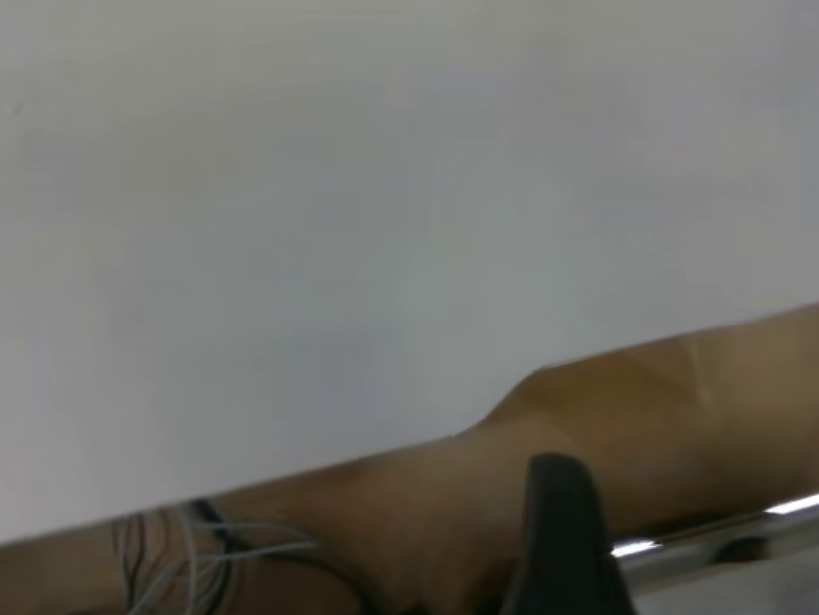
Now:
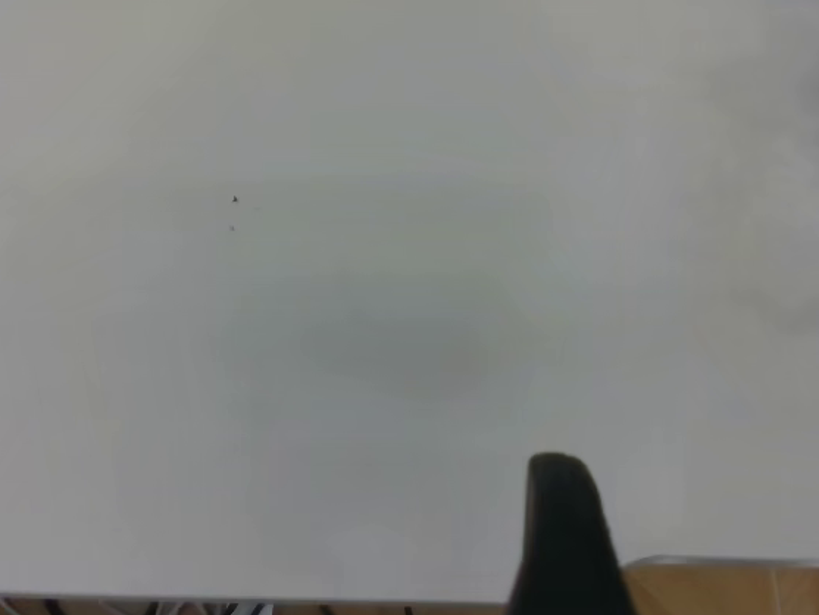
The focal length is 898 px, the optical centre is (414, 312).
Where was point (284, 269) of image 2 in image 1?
[111, 167]
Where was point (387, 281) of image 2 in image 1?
[225, 154]
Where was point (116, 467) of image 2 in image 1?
[3, 420]
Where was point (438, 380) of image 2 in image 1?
[306, 249]
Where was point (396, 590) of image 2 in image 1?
[316, 464]
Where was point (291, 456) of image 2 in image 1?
[179, 364]
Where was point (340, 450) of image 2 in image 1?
[226, 346]
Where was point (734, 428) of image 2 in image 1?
[601, 225]
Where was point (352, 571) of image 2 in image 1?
[270, 458]
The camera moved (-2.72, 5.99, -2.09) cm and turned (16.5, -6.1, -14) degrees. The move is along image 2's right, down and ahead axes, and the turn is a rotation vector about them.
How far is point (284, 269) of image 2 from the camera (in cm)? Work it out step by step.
Match in image 1: (111, 167)
Lens distortion: small
Without the rotation = (111, 167) rotated by (-16.5, 6.1, 14) degrees = (228, 371)
Parallax in y = 371 - 269 = 102 px
Pixels from centre = 371 - 312 = 59 px
Depth = (focal length * move down - pixels from centre * move ahead) / parallax = (898 * 5.99 - 59 * (-2.09)) / 102 = (5379.02 - (-123.31)) / 102 = 5502.33 / 102 = 53.9 cm
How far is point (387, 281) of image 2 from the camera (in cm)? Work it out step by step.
Match in image 1: (225, 154)
Lens distortion: small
Without the rotation = (225, 154) rotated by (-16.5, 6.1, 14) degrees = (336, 384)
Parallax in y = 384 - 281 = 103 px
Pixels from centre = 384 - 312 = 72 px
Depth = (focal length * move down - pixels from centre * move ahead) / parallax = (898 * 5.99 - 72 * (-2.09)) / 103 = (5379.02 - (-150.48)) / 103 = 5529.5 / 103 = 53.7 cm
